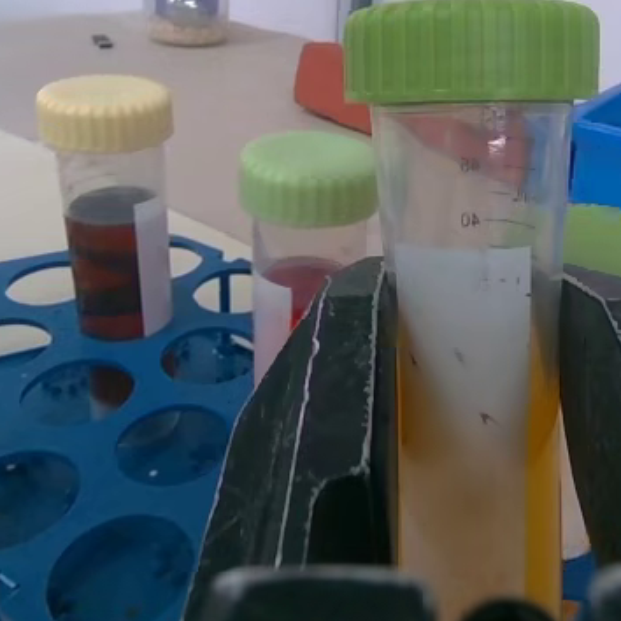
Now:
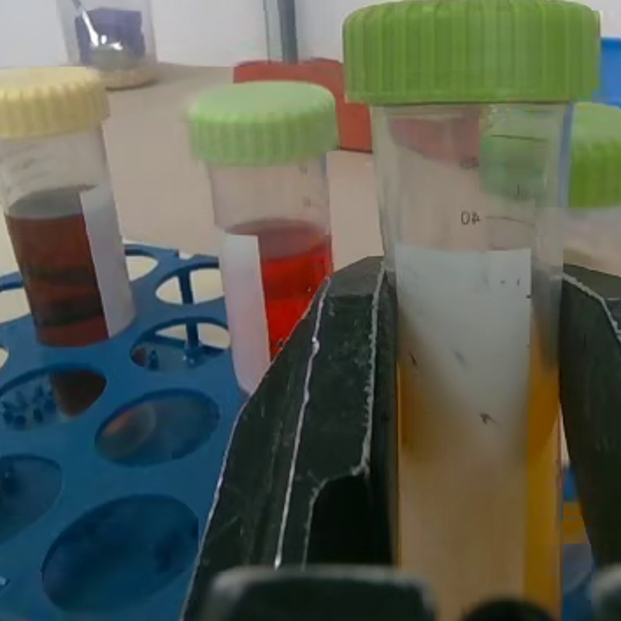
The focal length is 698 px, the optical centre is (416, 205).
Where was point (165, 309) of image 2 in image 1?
[201, 315]
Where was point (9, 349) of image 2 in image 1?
[52, 334]
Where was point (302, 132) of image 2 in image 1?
[348, 194]
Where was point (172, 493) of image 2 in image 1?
[181, 519]
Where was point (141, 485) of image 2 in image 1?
[153, 504]
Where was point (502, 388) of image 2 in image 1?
moved
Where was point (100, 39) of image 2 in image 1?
out of view
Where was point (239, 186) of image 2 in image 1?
[281, 235]
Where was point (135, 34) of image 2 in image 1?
out of view
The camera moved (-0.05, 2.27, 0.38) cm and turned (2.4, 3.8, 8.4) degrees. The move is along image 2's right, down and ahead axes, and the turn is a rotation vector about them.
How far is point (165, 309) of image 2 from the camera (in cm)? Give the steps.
Match in image 1: (201, 315)
Lens distortion: small
Without the rotation = (201, 315) rotated by (-2.4, -3.8, -8.4) degrees = (169, 383)
Parallax in y = 383 − 309 = 74 px
Pixels from centre = 383 − 205 = 178 px
Depth = (focal length × move down − pixels from centre × move ahead) ÷ parallax = (698 × 2.27 − 178 × 0.38) ÷ 74 = (1584.46 − 67.64) ÷ 74 = 1516.82 ÷ 74 = 20.5 cm
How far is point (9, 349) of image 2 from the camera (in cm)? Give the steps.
Match in image 1: (52, 334)
Lens distortion: small
Without the rotation = (52, 334) rotated by (-2.4, -3.8, -8.4) degrees = (13, 428)
Parallax in y = 428 − 349 = 79 px
Pixels from centre = 428 − 205 = 223 px
Depth = (focal length × move down − pixels from centre × move ahead) ÷ parallax = (698 × 2.27 − 223 × 0.38) ÷ 79 = (1584.46 − 84.74) ÷ 79 = 1499.72 ÷ 79 = 19.0 cm
